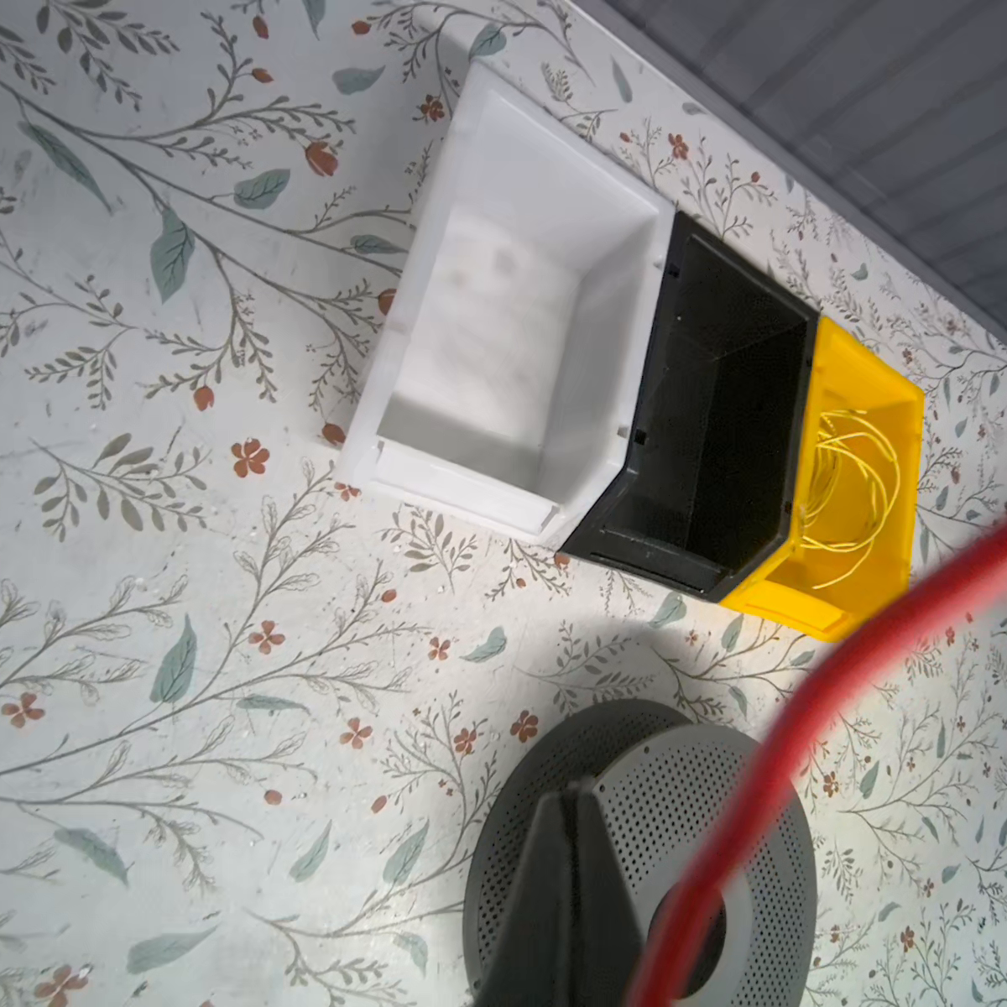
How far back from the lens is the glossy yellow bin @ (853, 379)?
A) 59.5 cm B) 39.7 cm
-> B)
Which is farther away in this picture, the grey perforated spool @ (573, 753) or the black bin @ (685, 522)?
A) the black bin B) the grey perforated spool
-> A)
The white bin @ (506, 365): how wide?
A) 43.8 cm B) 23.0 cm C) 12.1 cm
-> C)
